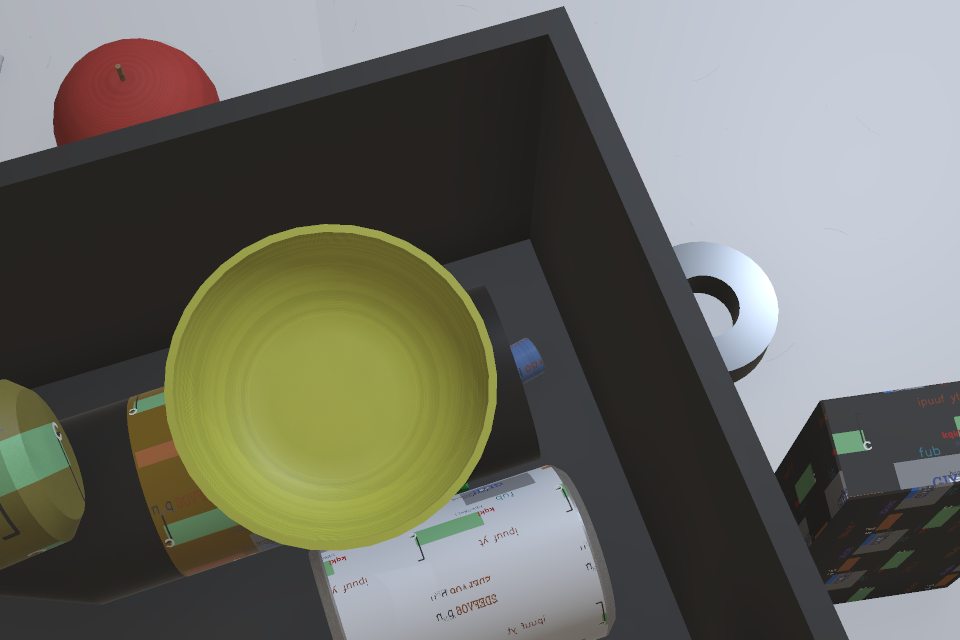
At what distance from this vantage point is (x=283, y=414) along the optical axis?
537mm

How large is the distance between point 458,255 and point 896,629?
262 mm

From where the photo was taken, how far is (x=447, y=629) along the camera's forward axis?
547 mm

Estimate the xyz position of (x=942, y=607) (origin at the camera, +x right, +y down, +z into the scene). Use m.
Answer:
(0.203, 0.126, 0.624)

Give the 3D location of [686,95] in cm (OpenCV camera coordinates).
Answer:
(10.6, -11.6, 73.4)

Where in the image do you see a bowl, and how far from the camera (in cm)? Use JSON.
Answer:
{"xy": [330, 387], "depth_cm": 54.1}

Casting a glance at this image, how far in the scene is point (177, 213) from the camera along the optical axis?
56.8 cm

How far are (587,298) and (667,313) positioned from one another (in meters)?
0.115

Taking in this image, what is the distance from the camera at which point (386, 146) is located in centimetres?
57.6

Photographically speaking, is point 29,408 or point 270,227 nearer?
point 29,408

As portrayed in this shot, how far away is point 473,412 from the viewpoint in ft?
1.726

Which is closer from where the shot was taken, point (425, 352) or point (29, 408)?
point (29, 408)

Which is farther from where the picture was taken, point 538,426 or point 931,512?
point 538,426

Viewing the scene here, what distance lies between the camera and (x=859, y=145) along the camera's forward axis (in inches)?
28.45

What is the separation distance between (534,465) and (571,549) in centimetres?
9.5

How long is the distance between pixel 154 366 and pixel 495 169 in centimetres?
18.6

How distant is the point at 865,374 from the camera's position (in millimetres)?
670

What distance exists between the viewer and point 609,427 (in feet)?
2.122
